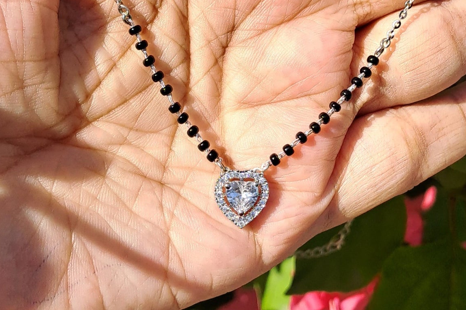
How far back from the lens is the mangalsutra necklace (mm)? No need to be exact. That's 242 millimeters.
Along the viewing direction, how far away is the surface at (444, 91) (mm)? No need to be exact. I'd estimate 260 millimeters.
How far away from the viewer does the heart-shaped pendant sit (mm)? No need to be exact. About 239 millimeters from the camera.
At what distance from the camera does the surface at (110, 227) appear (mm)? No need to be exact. About 231 millimeters.
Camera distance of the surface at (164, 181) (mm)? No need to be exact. Depth: 242 millimeters.
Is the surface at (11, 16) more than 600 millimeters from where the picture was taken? no
